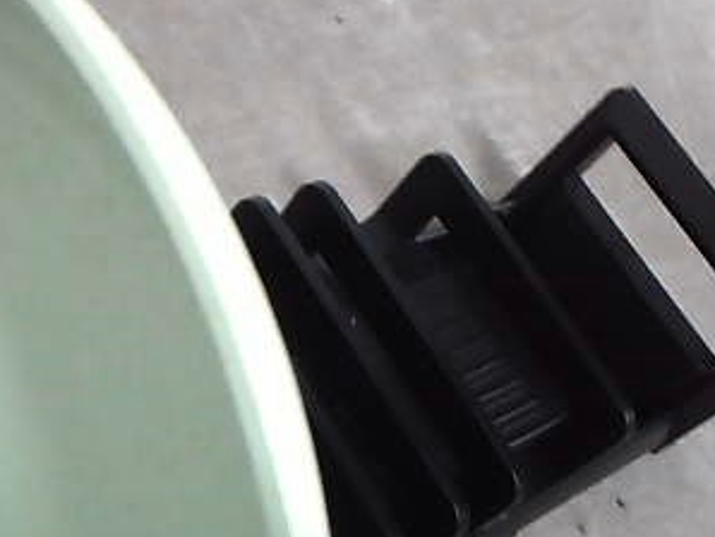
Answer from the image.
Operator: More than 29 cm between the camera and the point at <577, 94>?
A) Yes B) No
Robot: A
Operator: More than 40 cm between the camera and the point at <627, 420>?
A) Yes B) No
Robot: B
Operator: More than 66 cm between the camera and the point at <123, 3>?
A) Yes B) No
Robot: B
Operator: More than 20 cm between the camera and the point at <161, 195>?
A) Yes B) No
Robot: B
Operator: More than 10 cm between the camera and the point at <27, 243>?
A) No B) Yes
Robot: B
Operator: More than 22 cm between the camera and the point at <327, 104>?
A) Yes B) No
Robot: A
